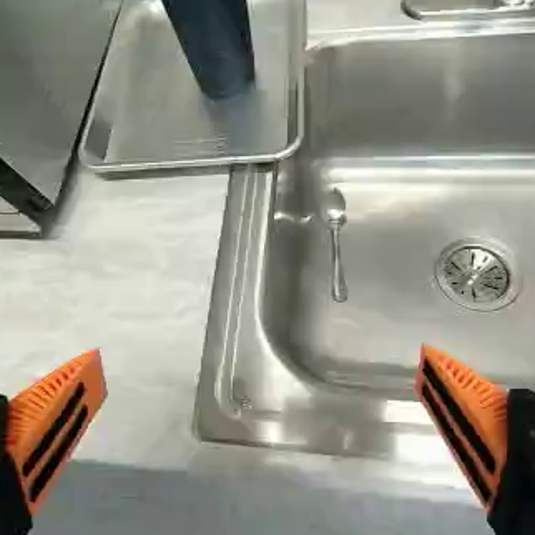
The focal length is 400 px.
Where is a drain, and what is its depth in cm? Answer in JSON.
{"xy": [479, 273], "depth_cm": 55.0}
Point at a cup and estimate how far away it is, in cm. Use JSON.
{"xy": [196, 0], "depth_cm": 34.4}
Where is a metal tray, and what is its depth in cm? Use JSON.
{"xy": [278, 100], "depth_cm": 42.2}
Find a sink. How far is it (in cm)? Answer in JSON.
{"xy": [251, 414], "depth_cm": 32.0}
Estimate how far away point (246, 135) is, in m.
0.410
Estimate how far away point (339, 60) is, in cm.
48.6
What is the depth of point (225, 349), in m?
0.344
